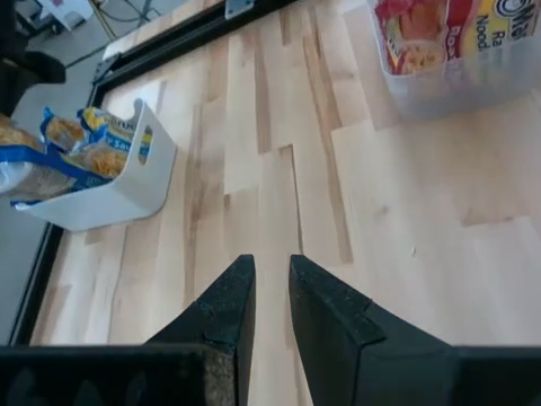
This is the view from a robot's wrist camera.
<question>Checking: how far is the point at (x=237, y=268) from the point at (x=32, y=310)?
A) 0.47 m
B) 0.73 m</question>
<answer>A)</answer>
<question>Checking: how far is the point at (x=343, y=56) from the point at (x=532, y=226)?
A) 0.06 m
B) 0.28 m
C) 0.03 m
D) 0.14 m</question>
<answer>B)</answer>
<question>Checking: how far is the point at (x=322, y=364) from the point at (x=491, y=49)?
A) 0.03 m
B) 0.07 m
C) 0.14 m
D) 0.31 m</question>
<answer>D)</answer>
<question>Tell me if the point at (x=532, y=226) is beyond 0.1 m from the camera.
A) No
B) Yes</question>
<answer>B)</answer>
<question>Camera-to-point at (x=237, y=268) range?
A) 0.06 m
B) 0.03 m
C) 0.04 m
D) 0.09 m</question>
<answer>D)</answer>
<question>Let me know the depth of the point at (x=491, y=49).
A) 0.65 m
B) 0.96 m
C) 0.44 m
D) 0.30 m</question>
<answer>D)</answer>
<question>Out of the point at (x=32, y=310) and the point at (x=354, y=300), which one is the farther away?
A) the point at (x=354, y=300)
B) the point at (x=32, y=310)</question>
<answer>B)</answer>
